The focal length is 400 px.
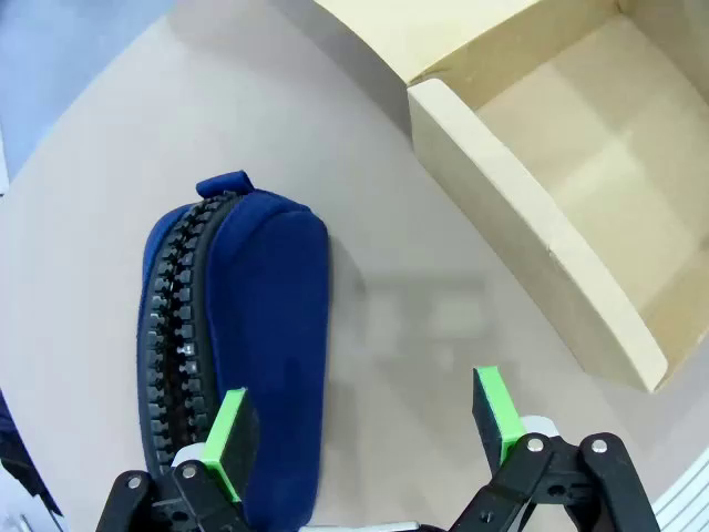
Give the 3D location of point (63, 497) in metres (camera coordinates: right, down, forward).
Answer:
(-0.286, 0.220, 0.272)

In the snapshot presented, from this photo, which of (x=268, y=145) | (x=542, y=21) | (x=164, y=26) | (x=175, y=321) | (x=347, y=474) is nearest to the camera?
(x=175, y=321)

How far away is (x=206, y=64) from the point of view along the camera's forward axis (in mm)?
290

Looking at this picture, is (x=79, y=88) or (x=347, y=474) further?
(x=79, y=88)

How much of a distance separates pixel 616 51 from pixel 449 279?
0.235 meters

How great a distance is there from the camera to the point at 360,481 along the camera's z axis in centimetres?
23.6

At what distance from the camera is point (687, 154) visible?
22.1 cm

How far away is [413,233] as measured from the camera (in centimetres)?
24.8

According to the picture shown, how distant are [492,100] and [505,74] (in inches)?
0.97

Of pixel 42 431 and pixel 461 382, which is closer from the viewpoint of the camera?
pixel 461 382

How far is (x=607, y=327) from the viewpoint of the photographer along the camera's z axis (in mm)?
147

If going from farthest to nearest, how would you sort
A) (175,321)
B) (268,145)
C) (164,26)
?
(164,26)
(268,145)
(175,321)

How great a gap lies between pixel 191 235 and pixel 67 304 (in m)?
0.215

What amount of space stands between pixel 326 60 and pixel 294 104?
1.73 inches

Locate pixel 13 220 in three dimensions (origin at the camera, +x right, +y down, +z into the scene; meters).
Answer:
(-0.365, -0.056, 0.314)

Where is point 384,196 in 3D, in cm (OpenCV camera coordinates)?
(1.9, -4.8, 25.4)

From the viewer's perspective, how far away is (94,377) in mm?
275

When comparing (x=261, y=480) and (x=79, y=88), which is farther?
(x=79, y=88)

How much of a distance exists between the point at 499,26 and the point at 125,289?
30.7 cm

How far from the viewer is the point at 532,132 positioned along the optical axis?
24.2 centimetres

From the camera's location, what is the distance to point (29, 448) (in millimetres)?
283

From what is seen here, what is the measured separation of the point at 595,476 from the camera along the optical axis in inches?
3.12

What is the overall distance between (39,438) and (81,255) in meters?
0.194
